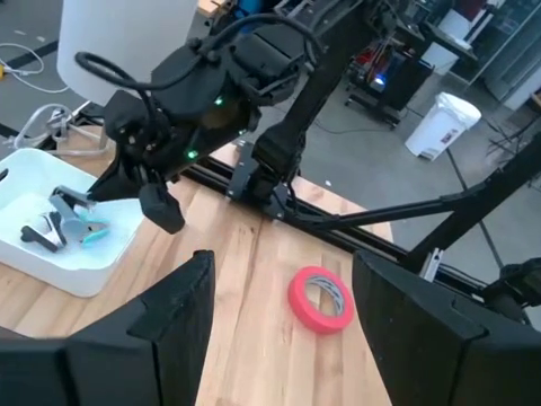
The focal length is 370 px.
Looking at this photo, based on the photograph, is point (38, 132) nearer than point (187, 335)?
No

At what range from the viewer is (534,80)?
204.52 inches

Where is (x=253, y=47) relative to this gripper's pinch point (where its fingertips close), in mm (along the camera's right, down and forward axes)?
(-22, -167, 237)

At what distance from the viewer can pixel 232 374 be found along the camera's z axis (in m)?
0.49

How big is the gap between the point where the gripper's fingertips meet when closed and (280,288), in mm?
536

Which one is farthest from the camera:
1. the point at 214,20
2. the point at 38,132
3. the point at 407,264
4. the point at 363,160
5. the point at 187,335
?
the point at 363,160

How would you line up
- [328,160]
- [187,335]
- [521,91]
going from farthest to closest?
[521,91]
[328,160]
[187,335]

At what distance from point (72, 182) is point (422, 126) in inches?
148.07

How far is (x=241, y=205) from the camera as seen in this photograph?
737mm

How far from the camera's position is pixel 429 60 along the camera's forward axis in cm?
394.3

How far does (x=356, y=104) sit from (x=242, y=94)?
3992 millimetres

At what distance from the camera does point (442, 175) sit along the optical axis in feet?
12.29

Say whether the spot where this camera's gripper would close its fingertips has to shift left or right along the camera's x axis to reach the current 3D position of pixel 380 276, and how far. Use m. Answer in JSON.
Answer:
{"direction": "right", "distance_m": 0.021}

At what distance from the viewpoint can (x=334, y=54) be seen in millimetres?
554

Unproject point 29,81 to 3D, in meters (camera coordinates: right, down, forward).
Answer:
(-1.378, -0.694, 2.014)

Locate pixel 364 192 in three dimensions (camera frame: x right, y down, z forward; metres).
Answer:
(0.702, -0.079, 2.773)

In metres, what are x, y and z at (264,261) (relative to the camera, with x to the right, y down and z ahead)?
(-0.012, 0.105, 0.659)

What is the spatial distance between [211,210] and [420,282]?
62.4 centimetres

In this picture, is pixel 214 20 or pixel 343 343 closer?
pixel 343 343

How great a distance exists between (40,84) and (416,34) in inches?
127.33

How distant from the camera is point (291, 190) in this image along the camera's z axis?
29.75 inches

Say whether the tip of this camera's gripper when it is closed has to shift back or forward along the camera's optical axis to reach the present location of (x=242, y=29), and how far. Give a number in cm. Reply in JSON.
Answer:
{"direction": "forward", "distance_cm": 24.4}

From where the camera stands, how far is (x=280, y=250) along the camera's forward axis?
2.286 feet

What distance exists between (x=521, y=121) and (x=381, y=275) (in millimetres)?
6406

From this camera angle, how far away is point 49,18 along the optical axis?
2.60m

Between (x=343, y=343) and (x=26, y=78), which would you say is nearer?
(x=343, y=343)

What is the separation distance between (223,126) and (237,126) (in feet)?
0.06
